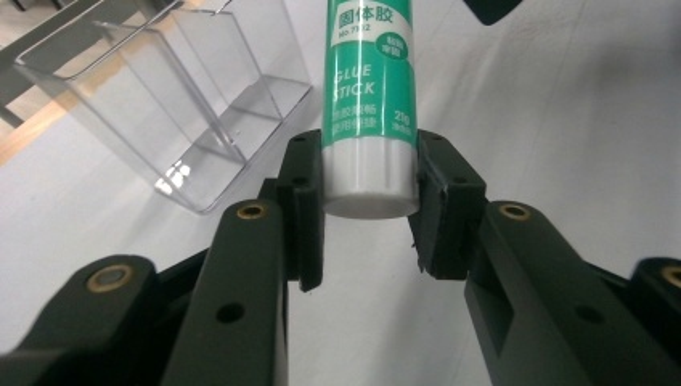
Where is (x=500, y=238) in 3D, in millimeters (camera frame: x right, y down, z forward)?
(32, 9, 70)

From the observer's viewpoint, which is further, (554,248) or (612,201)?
(612,201)

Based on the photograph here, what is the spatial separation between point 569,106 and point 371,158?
0.16 m

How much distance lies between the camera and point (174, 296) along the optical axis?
0.229ft

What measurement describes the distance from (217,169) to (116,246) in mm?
79

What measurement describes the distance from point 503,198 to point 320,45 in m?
0.20

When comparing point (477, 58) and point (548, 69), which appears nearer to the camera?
point (548, 69)

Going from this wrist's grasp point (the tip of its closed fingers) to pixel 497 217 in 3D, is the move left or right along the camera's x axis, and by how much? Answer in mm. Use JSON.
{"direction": "right", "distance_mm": 29}

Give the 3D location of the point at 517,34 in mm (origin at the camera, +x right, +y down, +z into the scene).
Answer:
(124, -111, 243)

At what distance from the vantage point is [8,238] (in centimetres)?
24.7

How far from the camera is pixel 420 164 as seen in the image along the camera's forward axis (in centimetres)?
9.7

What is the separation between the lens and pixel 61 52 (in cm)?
18.0

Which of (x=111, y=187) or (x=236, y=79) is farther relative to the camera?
(x=111, y=187)

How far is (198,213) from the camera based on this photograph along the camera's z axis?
0.22 metres

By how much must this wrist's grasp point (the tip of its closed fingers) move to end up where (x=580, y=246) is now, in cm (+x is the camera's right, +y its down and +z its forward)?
(9.9, 2.8, 4.2)

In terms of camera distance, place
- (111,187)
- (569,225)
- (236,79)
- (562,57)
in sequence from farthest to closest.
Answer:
(111,187) > (562,57) > (236,79) > (569,225)

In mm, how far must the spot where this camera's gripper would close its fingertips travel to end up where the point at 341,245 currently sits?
78

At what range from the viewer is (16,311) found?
20.6 cm

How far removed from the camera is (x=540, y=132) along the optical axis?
189 mm

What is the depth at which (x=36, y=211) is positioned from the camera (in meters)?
0.26

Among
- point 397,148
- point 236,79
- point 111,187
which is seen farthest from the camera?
point 111,187

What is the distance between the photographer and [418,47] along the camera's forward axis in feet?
0.85

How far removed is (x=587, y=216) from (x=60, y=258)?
0.992ft

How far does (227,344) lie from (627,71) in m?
0.26

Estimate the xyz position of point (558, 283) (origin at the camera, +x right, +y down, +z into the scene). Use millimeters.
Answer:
(36, 15, 58)

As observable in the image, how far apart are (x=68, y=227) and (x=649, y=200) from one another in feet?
1.11

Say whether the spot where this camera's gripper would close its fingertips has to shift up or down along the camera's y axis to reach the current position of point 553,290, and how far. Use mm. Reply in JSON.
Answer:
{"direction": "down", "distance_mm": 20}
